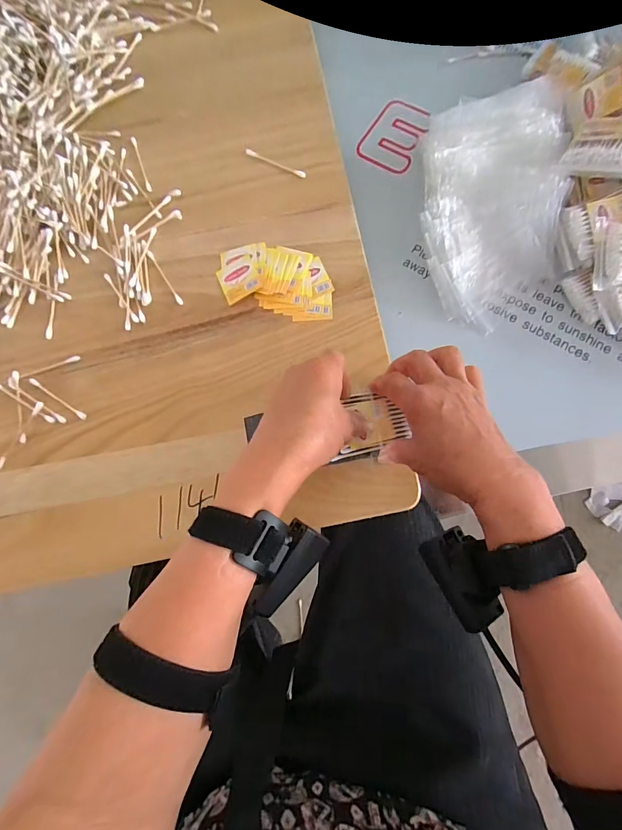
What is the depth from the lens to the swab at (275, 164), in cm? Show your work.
Opposite edges: (244, 152), (306, 177)
True size parallel to the image plane ≈ 7.1 cm
Apparent size = √((306 − 244)² + (177 − 152)²) = 67 px
Focal length ≈ 400 px
Depth = focal length × true size / apparent size = 400 × 7.1 / 67 = 42.4 cm
